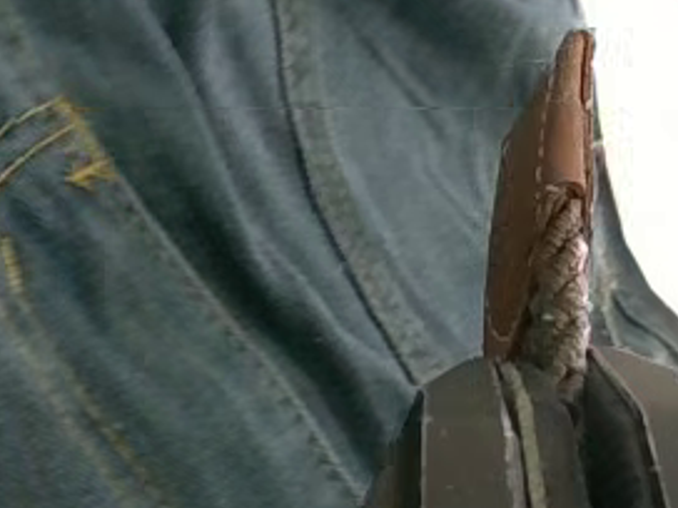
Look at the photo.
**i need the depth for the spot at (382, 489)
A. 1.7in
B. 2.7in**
B

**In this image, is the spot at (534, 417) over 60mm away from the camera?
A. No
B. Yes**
B

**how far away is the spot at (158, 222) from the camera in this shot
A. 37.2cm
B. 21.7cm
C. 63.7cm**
B

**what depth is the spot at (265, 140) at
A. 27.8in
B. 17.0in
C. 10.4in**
C

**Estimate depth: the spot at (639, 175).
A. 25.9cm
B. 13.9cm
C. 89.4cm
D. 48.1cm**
D

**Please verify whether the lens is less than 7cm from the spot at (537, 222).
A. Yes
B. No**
B

